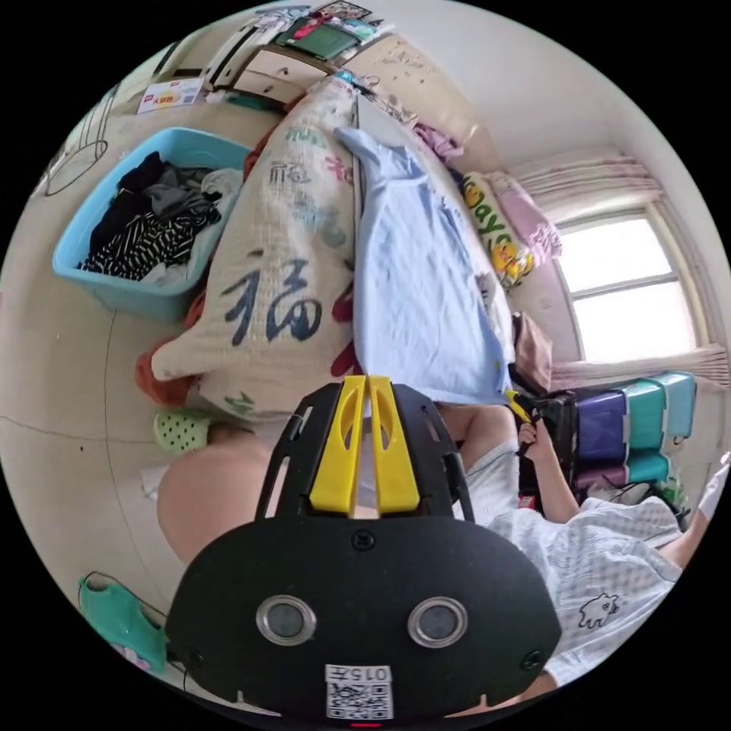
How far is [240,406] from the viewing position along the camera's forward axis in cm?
24.0

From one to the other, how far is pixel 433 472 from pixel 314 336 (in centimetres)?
17.0

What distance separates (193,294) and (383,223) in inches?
14.47

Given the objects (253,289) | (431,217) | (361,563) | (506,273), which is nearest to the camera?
(361,563)

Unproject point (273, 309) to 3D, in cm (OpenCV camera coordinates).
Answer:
(-8.8, -5.9, 18.3)

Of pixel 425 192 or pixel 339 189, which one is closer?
pixel 339 189

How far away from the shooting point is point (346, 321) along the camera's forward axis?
227 millimetres

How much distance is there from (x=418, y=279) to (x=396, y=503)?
1.210 ft

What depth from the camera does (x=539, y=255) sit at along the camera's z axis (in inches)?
45.22

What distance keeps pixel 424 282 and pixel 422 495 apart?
37.9 cm

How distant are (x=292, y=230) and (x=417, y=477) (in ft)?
0.870

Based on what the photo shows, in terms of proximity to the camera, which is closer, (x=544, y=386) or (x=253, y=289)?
(x=253, y=289)

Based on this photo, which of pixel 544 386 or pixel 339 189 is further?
pixel 544 386

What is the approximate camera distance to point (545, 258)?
1.187 m

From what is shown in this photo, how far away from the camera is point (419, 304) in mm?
339

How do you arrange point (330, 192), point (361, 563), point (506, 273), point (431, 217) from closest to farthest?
point (361, 563), point (330, 192), point (431, 217), point (506, 273)

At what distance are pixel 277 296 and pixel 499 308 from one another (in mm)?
917

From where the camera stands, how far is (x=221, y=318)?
0.546ft

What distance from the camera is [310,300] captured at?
0.203 meters

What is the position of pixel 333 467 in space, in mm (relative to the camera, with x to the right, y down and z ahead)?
(-12, 33, 71)

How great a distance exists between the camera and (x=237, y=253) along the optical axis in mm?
186

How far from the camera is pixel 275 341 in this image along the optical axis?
18.4cm

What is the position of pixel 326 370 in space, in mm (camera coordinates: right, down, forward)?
(-44, -3, 222)
